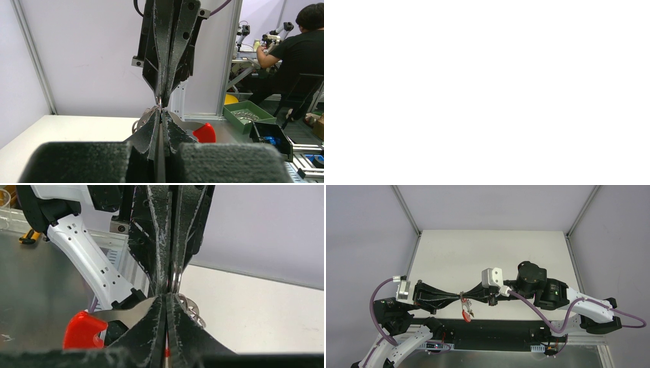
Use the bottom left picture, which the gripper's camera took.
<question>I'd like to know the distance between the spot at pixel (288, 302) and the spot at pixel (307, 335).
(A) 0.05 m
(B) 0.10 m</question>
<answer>(B) 0.10 m</answer>
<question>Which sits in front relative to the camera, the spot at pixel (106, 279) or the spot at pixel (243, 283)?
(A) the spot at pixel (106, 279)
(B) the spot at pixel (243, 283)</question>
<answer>(A) the spot at pixel (106, 279)</answer>
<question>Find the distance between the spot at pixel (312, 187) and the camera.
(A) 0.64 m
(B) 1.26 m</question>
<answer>(A) 0.64 m</answer>
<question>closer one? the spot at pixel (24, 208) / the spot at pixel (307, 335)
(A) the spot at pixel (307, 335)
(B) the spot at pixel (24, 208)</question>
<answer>(B) the spot at pixel (24, 208)</answer>
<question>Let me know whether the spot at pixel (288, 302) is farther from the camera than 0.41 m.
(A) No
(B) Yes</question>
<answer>(B) Yes</answer>
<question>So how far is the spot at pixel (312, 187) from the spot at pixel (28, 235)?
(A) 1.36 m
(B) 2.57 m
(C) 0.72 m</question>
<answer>(C) 0.72 m</answer>
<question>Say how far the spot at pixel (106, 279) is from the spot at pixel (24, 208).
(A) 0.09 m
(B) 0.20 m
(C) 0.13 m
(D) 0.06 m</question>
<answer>(B) 0.20 m</answer>
